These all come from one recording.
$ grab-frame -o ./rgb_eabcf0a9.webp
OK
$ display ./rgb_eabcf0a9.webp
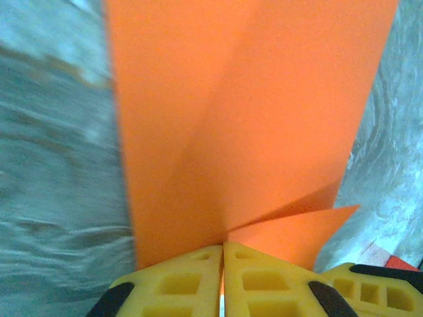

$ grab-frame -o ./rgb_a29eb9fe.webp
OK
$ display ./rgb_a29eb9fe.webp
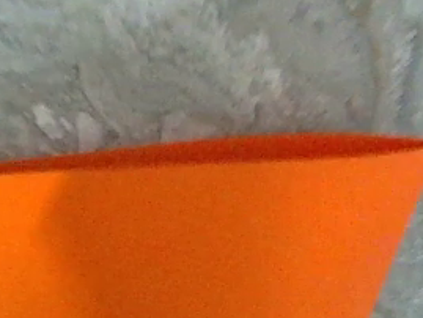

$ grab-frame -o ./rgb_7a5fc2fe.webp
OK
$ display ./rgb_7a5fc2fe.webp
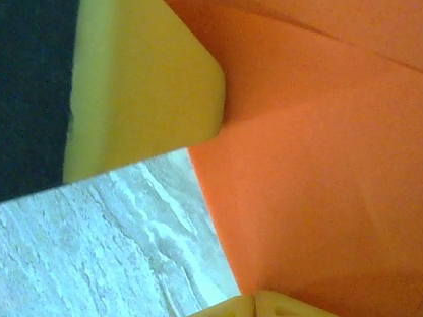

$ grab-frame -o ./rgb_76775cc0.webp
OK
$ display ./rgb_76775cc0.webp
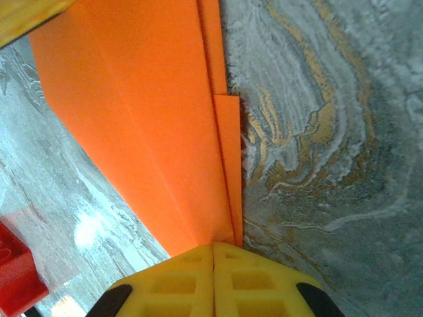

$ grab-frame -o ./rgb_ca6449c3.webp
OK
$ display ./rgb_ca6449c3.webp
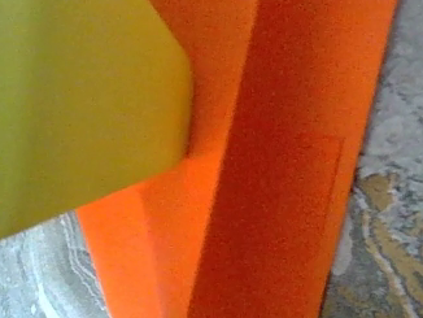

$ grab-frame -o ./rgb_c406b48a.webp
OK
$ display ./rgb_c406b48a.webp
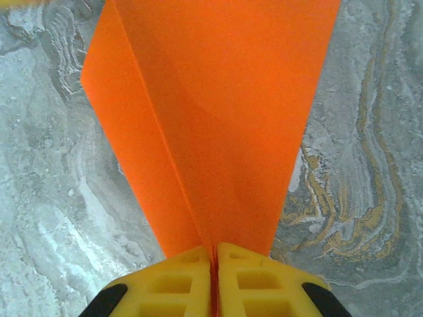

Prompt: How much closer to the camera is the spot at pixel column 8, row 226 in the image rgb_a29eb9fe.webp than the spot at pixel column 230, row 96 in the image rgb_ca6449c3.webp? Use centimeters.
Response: 2.2 centimeters

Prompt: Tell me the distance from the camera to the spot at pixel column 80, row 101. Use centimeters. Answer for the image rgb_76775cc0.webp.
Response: 10.2 centimeters

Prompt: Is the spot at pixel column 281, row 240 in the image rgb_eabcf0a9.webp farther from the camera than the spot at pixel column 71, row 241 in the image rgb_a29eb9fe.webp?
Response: yes

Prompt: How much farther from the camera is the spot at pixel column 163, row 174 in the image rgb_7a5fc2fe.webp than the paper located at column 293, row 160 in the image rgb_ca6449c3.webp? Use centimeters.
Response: 2.2 centimeters

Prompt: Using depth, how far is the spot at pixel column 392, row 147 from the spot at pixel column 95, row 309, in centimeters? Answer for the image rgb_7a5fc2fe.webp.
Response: 11.0 centimeters

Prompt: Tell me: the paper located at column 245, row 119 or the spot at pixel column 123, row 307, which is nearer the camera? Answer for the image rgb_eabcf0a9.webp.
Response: the spot at pixel column 123, row 307

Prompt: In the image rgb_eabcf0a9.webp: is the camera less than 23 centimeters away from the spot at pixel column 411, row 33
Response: yes

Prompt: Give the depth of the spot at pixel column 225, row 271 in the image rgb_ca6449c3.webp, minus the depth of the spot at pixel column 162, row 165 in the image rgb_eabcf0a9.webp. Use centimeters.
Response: 2.4 centimeters

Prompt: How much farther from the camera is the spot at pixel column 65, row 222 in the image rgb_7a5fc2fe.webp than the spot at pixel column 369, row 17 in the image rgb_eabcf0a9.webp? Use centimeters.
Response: 4.4 centimeters

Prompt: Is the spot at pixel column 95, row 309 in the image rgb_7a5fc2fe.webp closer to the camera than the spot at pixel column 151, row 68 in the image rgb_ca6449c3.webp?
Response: no

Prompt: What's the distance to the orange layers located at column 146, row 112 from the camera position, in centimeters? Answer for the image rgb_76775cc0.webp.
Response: 8.1 centimeters

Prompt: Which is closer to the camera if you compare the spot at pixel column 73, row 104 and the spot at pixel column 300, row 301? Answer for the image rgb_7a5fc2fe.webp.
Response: the spot at pixel column 73, row 104

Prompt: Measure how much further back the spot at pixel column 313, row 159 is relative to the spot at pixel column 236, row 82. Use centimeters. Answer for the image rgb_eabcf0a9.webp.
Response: 3.7 centimeters

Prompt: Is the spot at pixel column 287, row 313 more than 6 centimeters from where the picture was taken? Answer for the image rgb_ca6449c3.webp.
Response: yes

